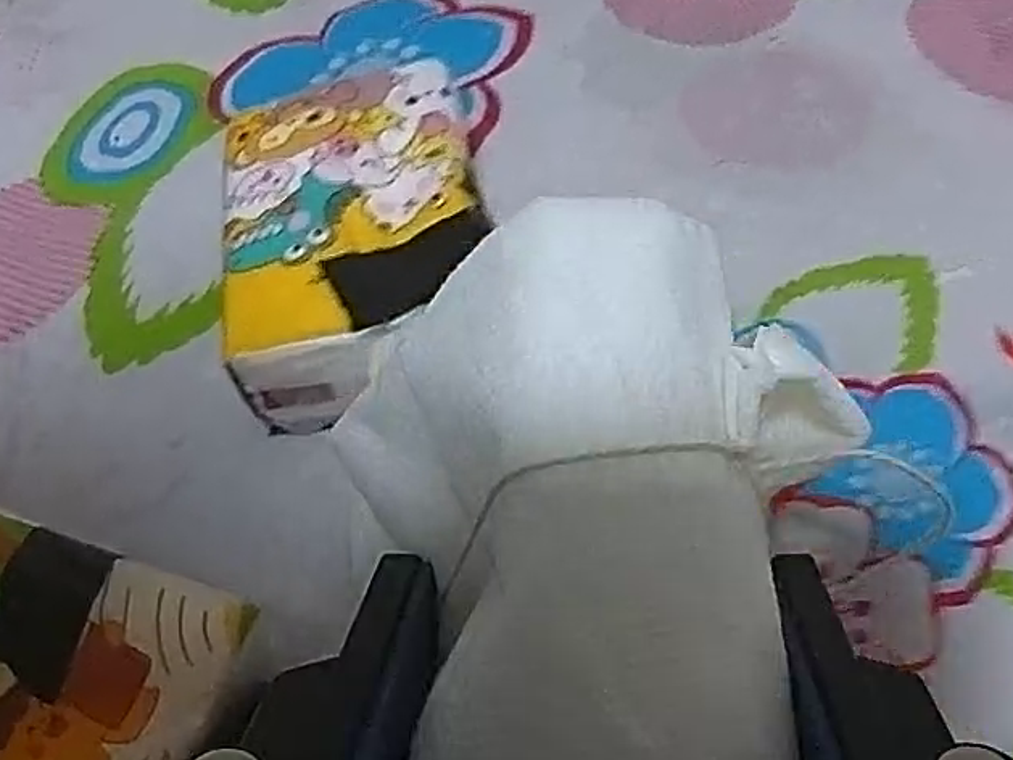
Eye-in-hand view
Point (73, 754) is 3.1 cm above the work surface.
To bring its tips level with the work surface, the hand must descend 2.1 cm.
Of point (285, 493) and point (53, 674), point (53, 674) is higher.
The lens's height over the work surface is 14.2 cm.
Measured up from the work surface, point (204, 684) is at 2.9 cm.
